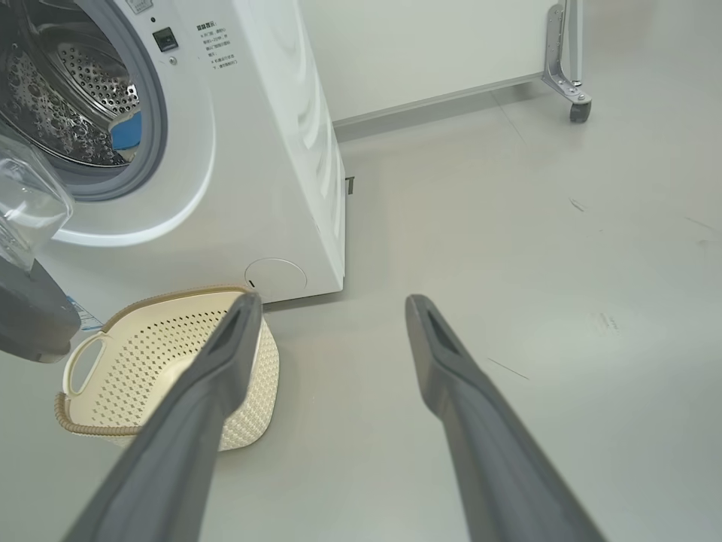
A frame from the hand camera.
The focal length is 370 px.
The difference in camera distance, the wheeled metal leg near <566, 87> minus the machine near <259, 150>, is 54 cm.
